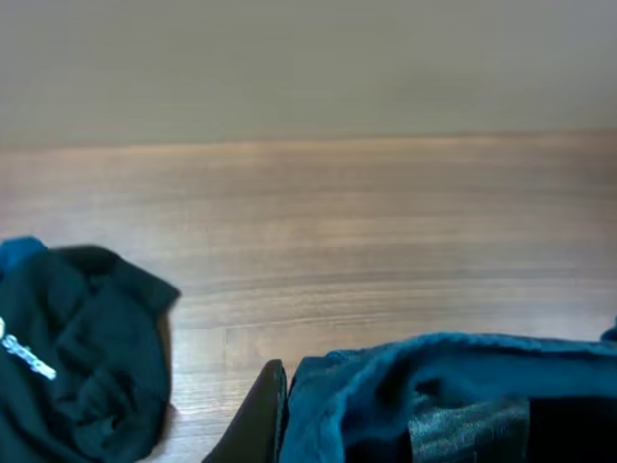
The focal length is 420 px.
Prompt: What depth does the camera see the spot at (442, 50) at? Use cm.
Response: That's 49.9 centimetres.

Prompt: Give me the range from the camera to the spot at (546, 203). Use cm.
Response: The depth is 61.0 centimetres.

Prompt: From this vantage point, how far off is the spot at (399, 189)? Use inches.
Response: 24.0 inches, roughly.

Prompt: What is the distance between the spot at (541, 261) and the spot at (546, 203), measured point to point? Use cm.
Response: Roughly 9.5 centimetres.

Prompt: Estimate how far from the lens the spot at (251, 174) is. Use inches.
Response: I'd estimate 24.0 inches.

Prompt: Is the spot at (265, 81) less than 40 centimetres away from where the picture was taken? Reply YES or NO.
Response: NO

